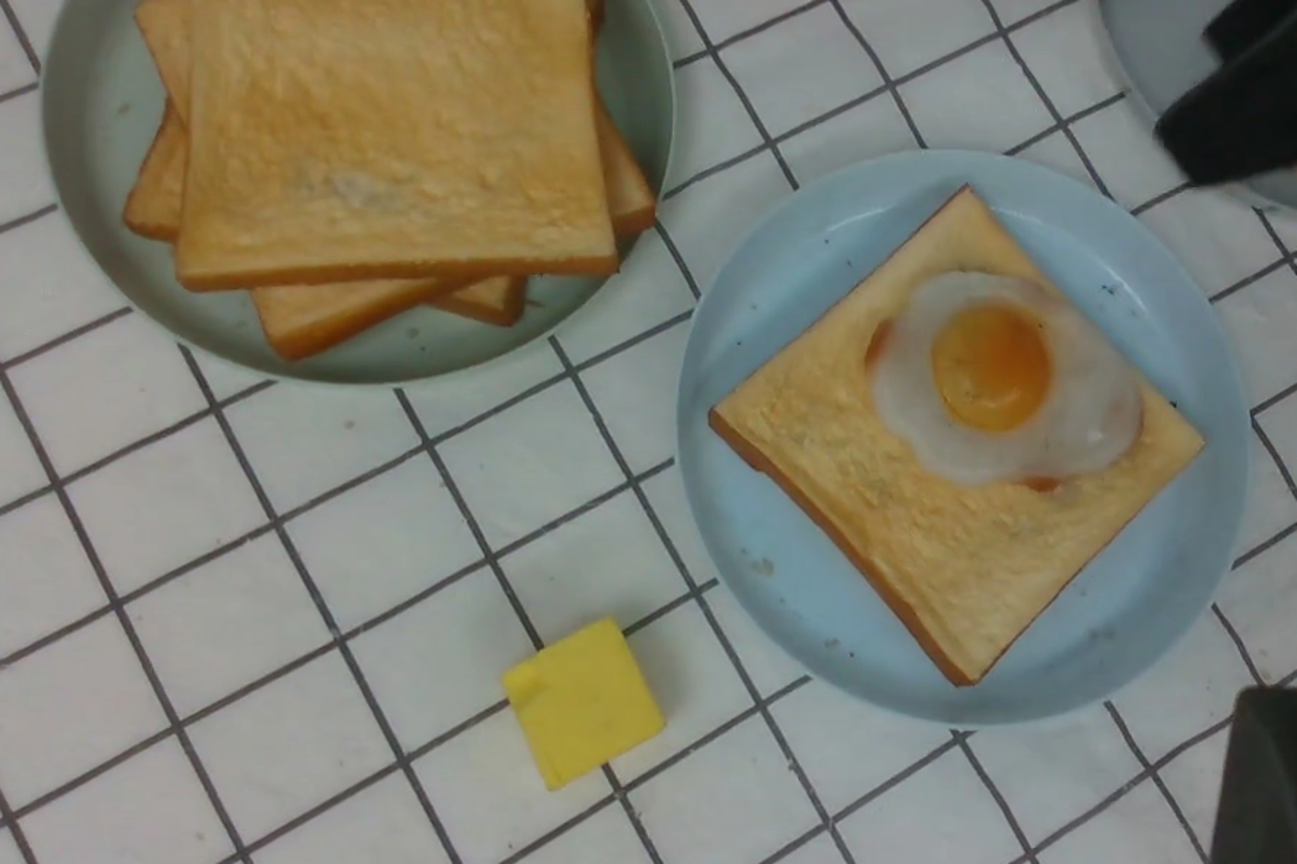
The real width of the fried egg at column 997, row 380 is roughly 7.8 cm.
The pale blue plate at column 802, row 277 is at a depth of 43.9 cm.
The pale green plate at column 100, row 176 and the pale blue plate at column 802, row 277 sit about 21.8 cm from each other.
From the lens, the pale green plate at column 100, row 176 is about 40.6 cm away.
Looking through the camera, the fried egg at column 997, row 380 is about 41.8 cm away.
